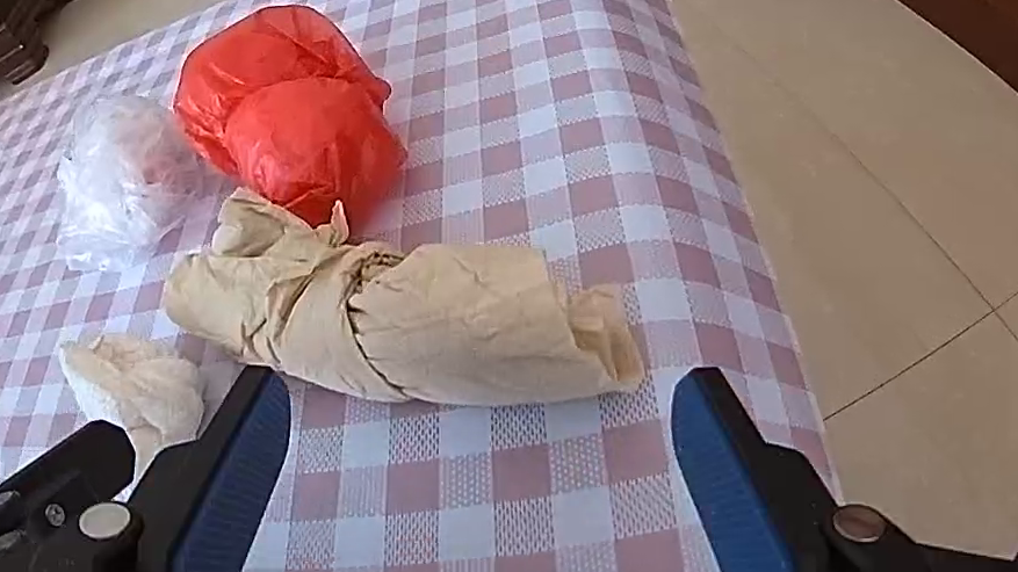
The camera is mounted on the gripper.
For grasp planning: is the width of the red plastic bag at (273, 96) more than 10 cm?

no

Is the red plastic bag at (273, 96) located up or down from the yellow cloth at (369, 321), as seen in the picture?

up

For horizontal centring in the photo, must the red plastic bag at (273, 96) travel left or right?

right

